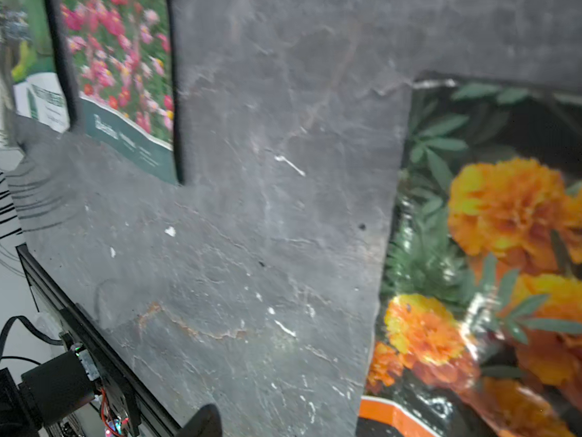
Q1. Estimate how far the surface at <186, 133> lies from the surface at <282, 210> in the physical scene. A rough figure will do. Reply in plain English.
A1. Close to 3 in.

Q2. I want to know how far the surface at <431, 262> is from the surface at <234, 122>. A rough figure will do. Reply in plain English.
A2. Around 4 in.

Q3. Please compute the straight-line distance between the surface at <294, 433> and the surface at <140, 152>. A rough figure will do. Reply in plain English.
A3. 6 in or so.

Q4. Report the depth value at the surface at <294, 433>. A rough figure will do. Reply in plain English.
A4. Maybe 7 in.

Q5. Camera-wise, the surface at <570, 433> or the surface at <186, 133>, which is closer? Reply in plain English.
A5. It's the surface at <570, 433>.

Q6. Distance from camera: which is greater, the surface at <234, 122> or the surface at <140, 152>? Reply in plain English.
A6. The more distant is the surface at <140, 152>.

